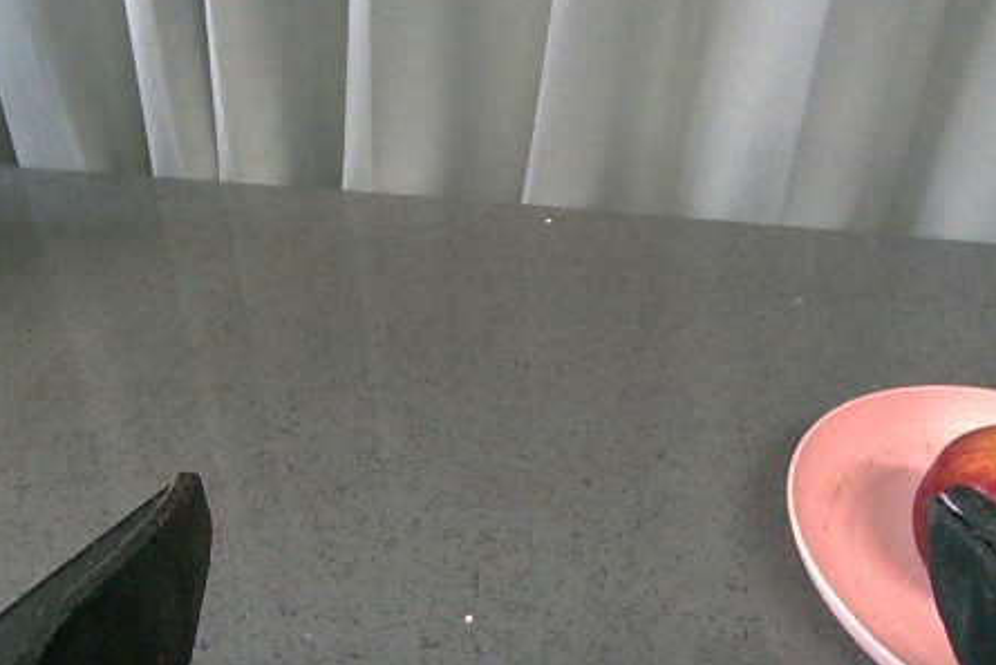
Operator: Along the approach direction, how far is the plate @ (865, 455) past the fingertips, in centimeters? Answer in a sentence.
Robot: Counting only the direction the gripper points, the plate @ (865, 455) is ahead of the jaw tips by 29.0 centimeters.
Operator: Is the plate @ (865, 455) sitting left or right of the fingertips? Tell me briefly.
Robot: Measured against the claw, the plate @ (865, 455) lies right.
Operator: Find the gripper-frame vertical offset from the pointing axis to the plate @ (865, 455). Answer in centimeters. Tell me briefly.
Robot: Shift 22.2 centimeters down.
